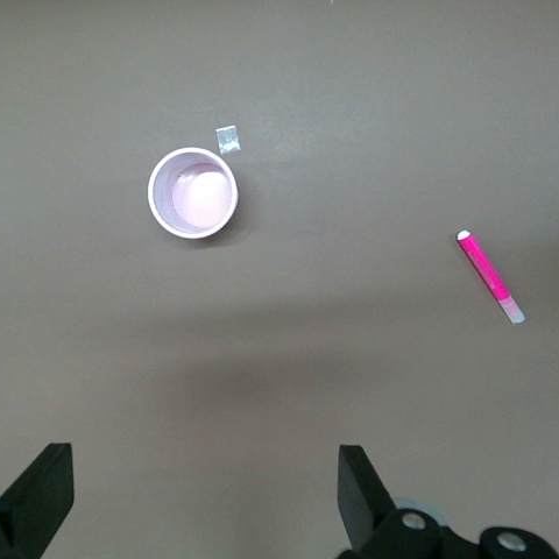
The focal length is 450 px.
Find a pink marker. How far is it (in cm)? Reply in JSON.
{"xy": [471, 247], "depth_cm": 53.3}
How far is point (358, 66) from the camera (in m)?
0.515
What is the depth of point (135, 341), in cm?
58.3
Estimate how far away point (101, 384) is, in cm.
59.5
